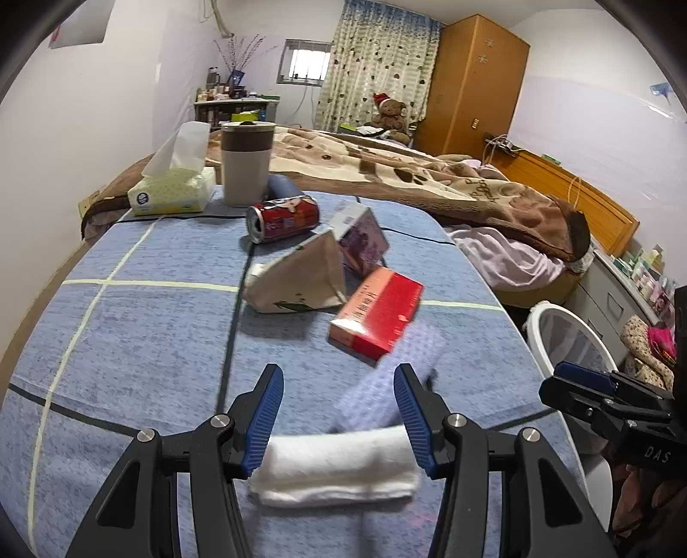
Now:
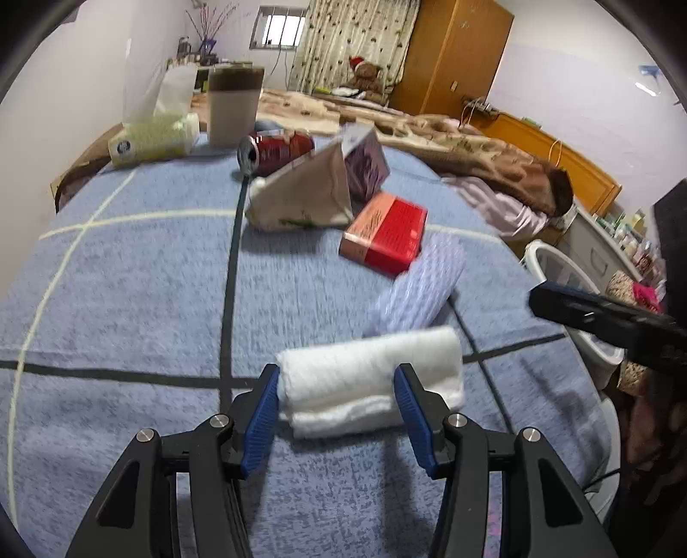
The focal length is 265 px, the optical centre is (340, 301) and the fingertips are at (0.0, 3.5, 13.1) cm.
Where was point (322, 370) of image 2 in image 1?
[283, 460]
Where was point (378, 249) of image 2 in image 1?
[363, 336]
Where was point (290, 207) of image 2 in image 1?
[285, 290]
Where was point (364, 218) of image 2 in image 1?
[356, 301]
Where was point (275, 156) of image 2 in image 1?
[279, 226]
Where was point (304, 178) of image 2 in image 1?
[298, 264]
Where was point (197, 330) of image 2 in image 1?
[197, 405]
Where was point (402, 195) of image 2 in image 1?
[401, 268]
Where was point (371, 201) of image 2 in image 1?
[366, 281]
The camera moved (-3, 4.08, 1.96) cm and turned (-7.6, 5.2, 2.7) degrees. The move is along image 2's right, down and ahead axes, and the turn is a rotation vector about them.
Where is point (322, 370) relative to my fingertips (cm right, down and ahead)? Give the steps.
In image 1: (283, 460)
Lens distortion: too large to triangulate
Depth by eye ≈ 11.2 cm
Right of the camera = (x - centre x) × depth / focal length = (322 - 340) × 11.2 / 265 = -0.8 cm
Down from the camera = (y - centre y) × depth / focal length = (370 - 301) × 11.2 / 265 = 2.9 cm
From the fingertips = (right, down, depth) - fingertips = (-0.8, 2.9, 11.2) - (0.0, 3.5, 13.1) = (-0.8, -0.6, -1.9) cm
Is that point where the fingertips would close? yes
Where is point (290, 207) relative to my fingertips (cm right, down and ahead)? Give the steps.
In image 1: (285, 290)
Lens distortion: too large to triangulate
Depth by eye ≈ 20.4 cm
Right of the camera ≈ -4.1 cm
Down from the camera ≈ -7.7 cm
From the fingertips = (right, down, depth) - fingertips = (-4.1, -7.7, 20.4) - (0.0, 3.5, 13.1) = (-4.1, -11.2, 7.3) cm
Is that point where the fingertips would close? no
